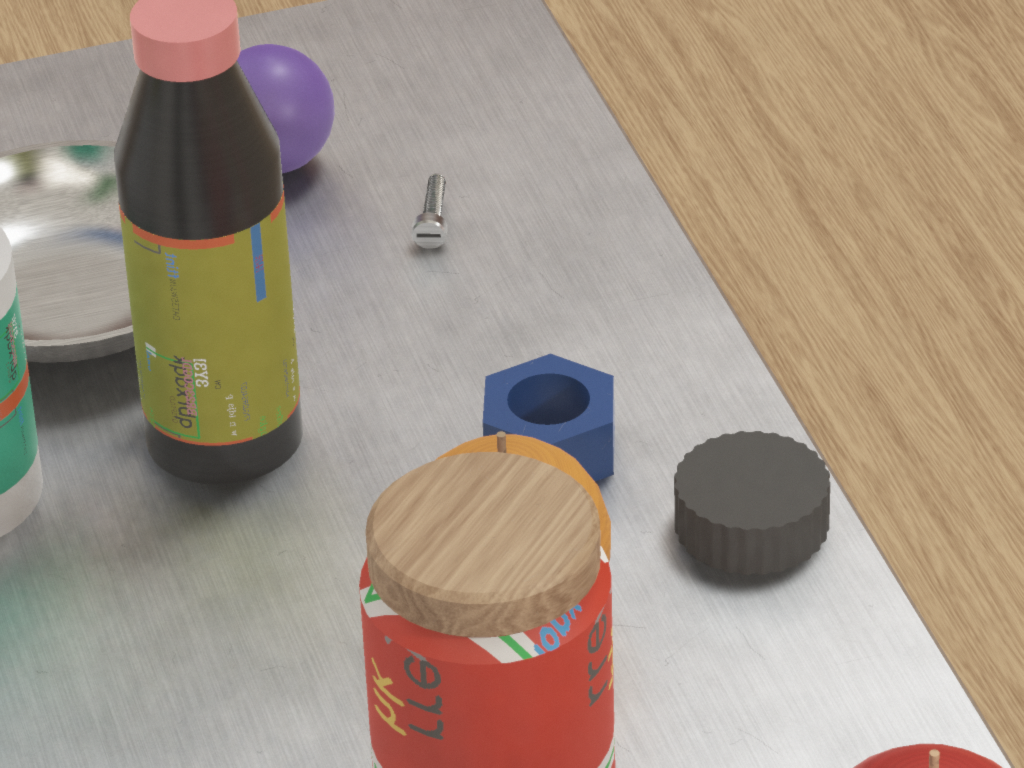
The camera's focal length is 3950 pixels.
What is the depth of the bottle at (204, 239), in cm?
113.9
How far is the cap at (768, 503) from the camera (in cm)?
114.7
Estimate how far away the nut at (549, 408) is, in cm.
124.0
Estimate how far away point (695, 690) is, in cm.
110.2
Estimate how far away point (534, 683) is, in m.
1.004
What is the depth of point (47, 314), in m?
1.243
